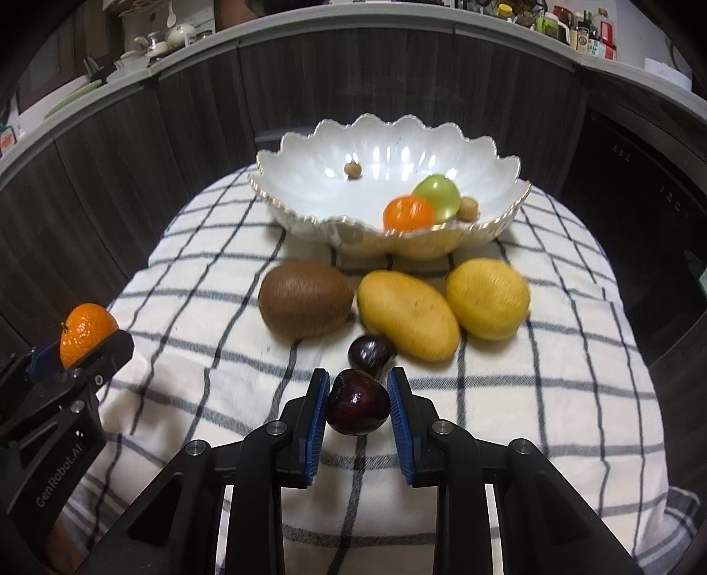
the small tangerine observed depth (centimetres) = 21.4
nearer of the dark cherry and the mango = dark cherry
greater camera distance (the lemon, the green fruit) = green fruit
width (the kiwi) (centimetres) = 6.1
